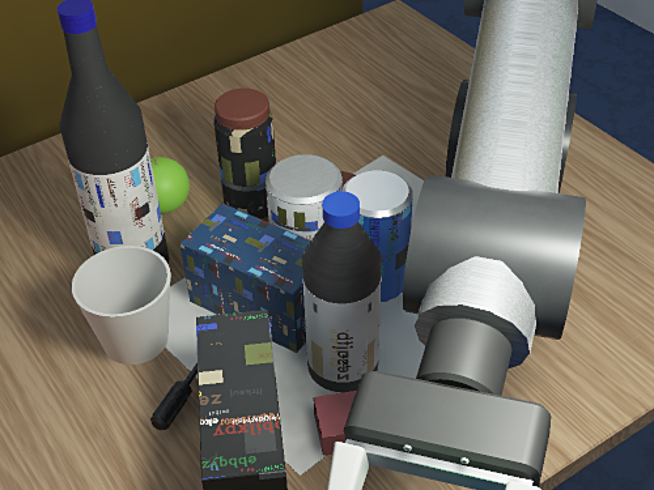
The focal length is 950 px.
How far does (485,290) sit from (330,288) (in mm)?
199

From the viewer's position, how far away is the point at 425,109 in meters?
1.18

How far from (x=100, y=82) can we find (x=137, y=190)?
115 mm

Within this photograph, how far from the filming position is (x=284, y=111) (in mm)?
1186

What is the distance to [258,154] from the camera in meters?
0.97

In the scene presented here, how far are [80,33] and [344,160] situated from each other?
0.40m

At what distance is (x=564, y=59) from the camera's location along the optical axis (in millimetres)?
730

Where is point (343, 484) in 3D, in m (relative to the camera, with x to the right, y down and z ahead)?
(0.010, 0.141, 0.558)

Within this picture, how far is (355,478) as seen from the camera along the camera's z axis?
56.0 centimetres

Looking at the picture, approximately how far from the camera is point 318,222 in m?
0.92

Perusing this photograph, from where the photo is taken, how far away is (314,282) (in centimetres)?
78.0

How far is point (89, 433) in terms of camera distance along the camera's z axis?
0.84 meters

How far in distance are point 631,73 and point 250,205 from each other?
170.0cm

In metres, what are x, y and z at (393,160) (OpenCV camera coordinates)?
(0.077, -0.099, 1.112)
